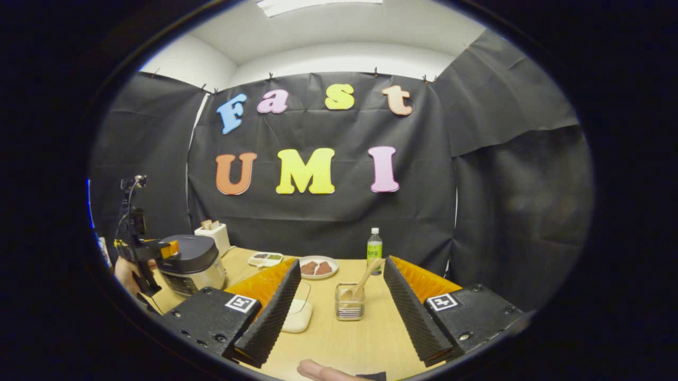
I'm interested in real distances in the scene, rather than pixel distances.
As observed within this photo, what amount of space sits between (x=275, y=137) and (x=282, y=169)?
0.853 ft

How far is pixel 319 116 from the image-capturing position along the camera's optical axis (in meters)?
1.039

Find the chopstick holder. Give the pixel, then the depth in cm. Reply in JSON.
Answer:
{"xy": [349, 302], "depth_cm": 35.8}

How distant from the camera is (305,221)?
102.0cm

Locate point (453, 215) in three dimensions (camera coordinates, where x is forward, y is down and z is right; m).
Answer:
(0.900, 0.152, 0.717)

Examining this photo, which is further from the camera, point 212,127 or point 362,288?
point 212,127

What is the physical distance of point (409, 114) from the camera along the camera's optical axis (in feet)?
3.300

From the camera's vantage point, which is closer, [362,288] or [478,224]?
[362,288]

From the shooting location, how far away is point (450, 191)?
2.988ft

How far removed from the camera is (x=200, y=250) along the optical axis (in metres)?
0.363

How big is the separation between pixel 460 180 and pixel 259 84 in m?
1.669

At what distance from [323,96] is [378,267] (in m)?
1.269

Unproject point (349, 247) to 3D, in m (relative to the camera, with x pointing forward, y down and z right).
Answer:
(1.003, 0.372, 0.060)

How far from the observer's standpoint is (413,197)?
98.5 cm

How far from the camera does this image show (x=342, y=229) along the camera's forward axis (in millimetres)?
1018

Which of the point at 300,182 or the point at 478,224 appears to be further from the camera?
the point at 300,182

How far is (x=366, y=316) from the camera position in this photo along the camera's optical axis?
36.7 cm

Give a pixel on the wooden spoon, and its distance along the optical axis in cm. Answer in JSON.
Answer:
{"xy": [362, 283], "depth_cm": 40.7}

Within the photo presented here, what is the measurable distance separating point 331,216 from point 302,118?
0.759m
